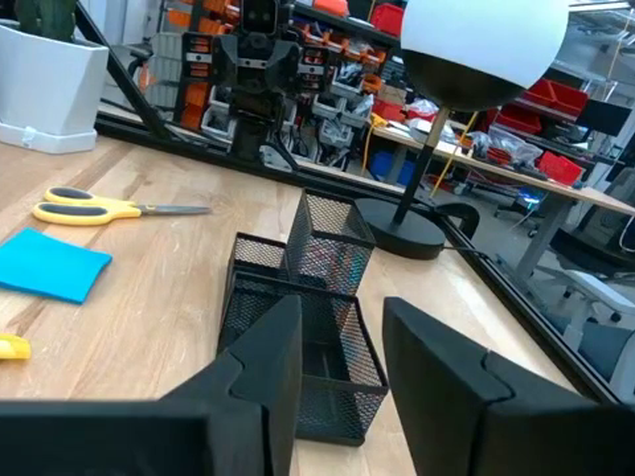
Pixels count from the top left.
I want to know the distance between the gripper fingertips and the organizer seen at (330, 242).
about 21.9 centimeters
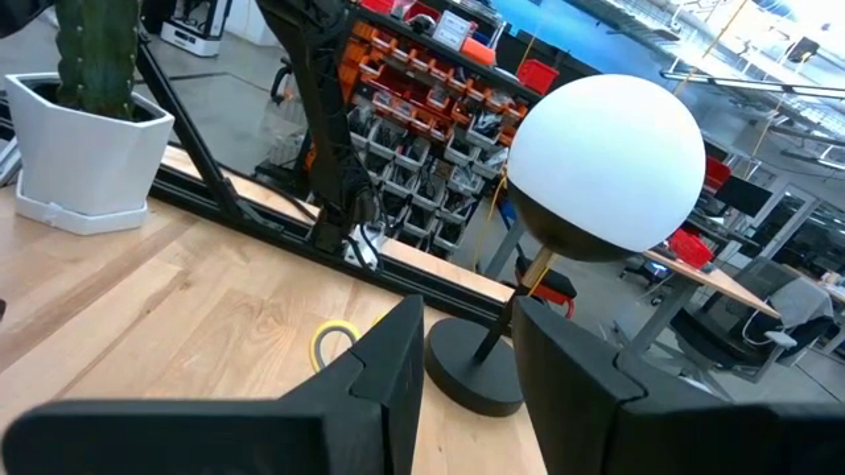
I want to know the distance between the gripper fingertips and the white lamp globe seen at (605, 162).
about 34.3 centimeters
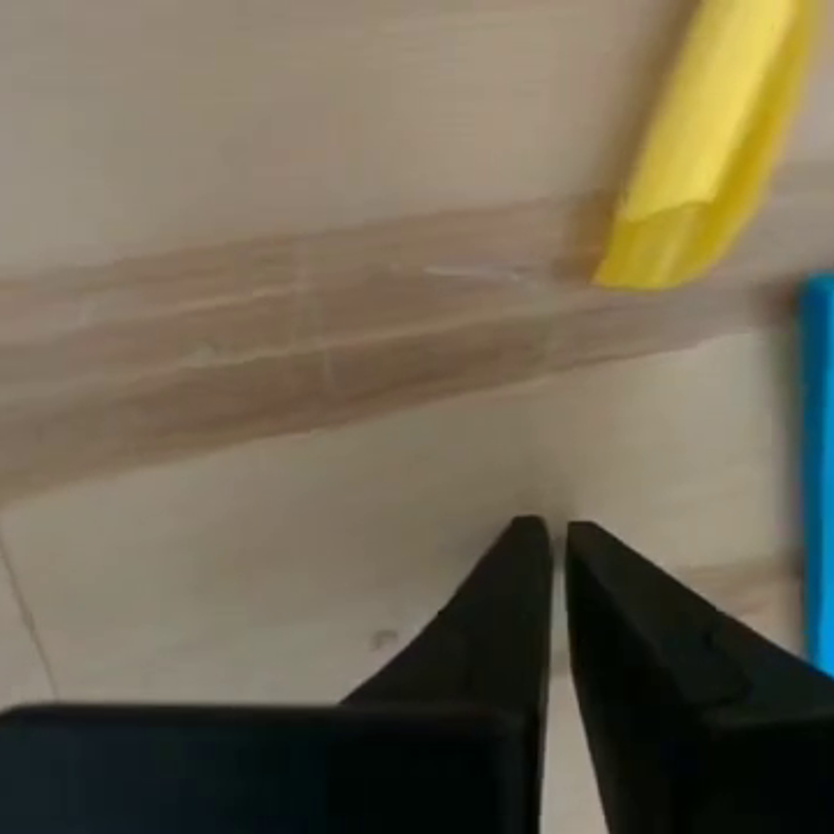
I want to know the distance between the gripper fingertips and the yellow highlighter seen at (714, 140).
about 5.8 centimeters
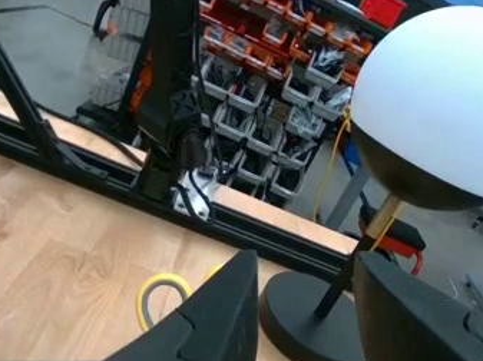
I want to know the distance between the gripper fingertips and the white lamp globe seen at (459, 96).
about 34.5 centimeters
